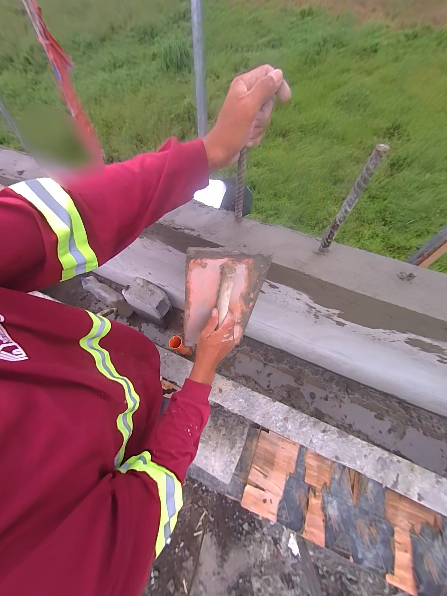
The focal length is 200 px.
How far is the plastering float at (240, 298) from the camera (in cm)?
46.3
